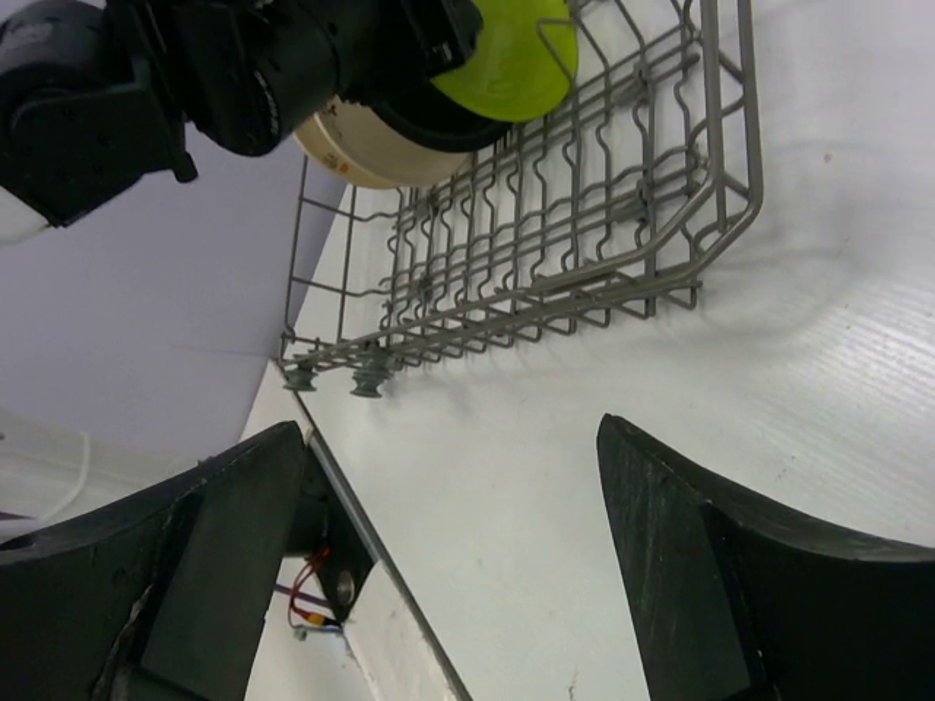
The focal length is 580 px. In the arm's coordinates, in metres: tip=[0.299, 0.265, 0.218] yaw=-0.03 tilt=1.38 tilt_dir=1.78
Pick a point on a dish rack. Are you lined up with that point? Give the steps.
Dish rack: at (592, 219)
Spot straight below the gripper: (777, 495)
Offset right in the picture ~ -0.072 m
Offset up in the picture ~ 0.182 m
Picture right, in the arm's axes = (cos(yaw), sin(yaw)) = (cos(-0.03), sin(-0.03)) = (1.000, -0.030)
Picture up, in the arm's axes = (-sin(yaw), cos(yaw)) = (0.030, 1.000)
Move = offset right * picture right + offset up * picture up = -0.072 * (1.000, -0.030) + 0.182 * (0.030, 1.000) = (-0.067, 0.184) m
Target = tip + move = (0.299, 0.265) + (-0.067, 0.184) = (0.232, 0.449) m
Length of the move = sqrt((-0.067)**2 + 0.184**2) = 0.196 m
Lined up (within 0.02 m)? 0.196 >= 0.02, so no
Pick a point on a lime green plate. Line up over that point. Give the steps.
Lime green plate: at (512, 81)
Spot straight below the gripper: (777, 495)
Offset right in the picture ~ -0.085 m
Offset up in the picture ~ 0.276 m
Picture right, in the arm's axes = (cos(yaw), sin(yaw)) = (cos(-0.03), sin(-0.03)) = (1.000, -0.030)
Picture up, in the arm's axes = (-sin(yaw), cos(yaw)) = (0.030, 1.000)
Move = offset right * picture right + offset up * picture up = -0.085 * (1.000, -0.030) + 0.276 * (0.030, 1.000) = (-0.077, 0.279) m
Target = tip + move = (0.299, 0.265) + (-0.077, 0.279) = (0.222, 0.544) m
Length of the move = sqrt((-0.077)**2 + 0.279**2) = 0.289 m
Lined up already (within 0.02 m)? 0.289 >= 0.02, so no
